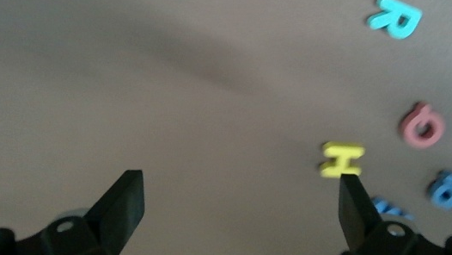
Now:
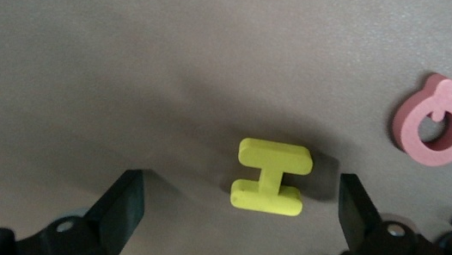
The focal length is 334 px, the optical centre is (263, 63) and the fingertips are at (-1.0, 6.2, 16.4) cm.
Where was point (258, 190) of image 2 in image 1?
[336, 166]
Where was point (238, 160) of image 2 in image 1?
[322, 153]
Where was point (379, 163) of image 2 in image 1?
[394, 148]
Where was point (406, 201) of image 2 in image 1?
[410, 165]
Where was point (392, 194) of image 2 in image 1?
[402, 163]
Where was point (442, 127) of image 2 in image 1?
[427, 128]
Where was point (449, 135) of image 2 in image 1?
[431, 131]
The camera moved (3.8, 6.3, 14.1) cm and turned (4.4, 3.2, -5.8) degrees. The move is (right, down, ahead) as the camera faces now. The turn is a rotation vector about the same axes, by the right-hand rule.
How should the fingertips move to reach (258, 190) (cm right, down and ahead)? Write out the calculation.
Match in image 1: (336, 166)
Lens distortion: small
Without the rotation = (336, 166) rotated by (-4.4, -3.2, 5.8) degrees = (306, 200)
Disparity in x = 306 − 258 = 48 px
Pixels from centre = 306 − 263 = 43 px
Depth = (focal length × move right − pixels from centre × move ahead) ÷ disparity = (334 × 3.8 − 43 × 14.1) ÷ 48 = (1269.2 − 606.3) ÷ 48 = 662.9 ÷ 48 = 13.8 cm
Right of the camera = (x − centre x) × depth ÷ focal length = (258 − 263) × 13.8 ÷ 334 = -0.2 cm
Down from the camera = (y − centre y) × depth ÷ focal length = (190 − 63) × 13.8 ÷ 334 = 5.2 cm
From the fingertips = (right, down, depth) − fingertips = (-0.2, 5.2, 13.8) − (-1.0, 6.2, 16.4) = (0.8, -1.0, -2.6) cm
If I closed now, would that point be between the fingertips? maybe
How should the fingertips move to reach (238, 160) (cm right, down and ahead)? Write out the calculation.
Match in image 1: (322, 153)
Lens distortion: small
Without the rotation = (322, 153) rotated by (-4.4, -3.2, 5.8) degrees = (293, 185)
Disparity in x = 293 − 238 = 55 px
Pixels from centre = 293 − 263 = 30 px
Depth = (focal length × move right − pixels from centre × move ahead) ÷ disparity = (334 × 3.8 − 30 × 14.1) ÷ 55 = (1269.2 − 423) ÷ 55 = 846.2 ÷ 55 = 15.4 cm
Right of the camera = (x − centre x) × depth ÷ focal length = (238 − 263) × 15.4 ÷ 334 = -1.2 cm
Down from the camera = (y − centre y) × depth ÷ focal length = (160 − 63) × 15.4 ÷ 334 = 4.5 cm
From the fingertips = (right, down, depth) − fingertips = (-1.2, 4.5, 15.4) − (-1.0, 6.2, 16.4) = (-0.2, -1.7, -1.0) cm
If I closed now, would that point be between the fingertips? no
